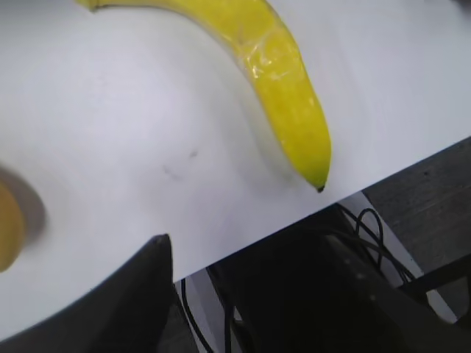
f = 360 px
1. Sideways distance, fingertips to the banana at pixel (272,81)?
1.7 cm to the right
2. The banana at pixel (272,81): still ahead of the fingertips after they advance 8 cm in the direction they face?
yes
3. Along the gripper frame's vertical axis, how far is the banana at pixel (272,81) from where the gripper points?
4.6 cm up
